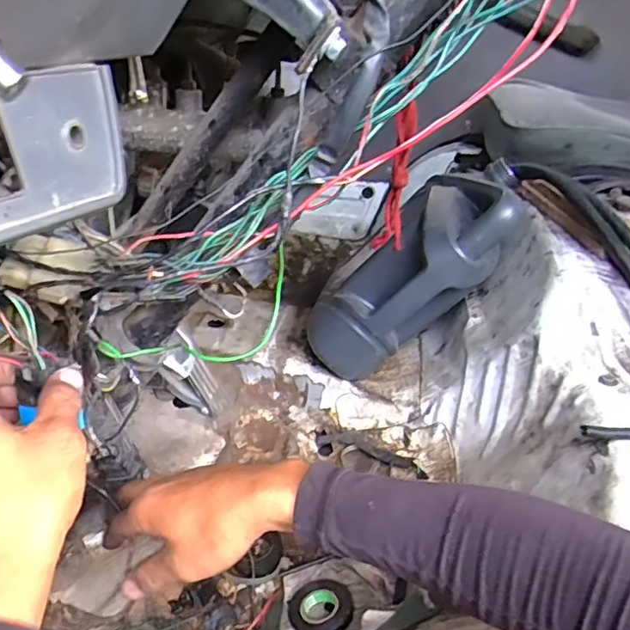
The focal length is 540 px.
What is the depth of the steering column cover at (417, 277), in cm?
73.0
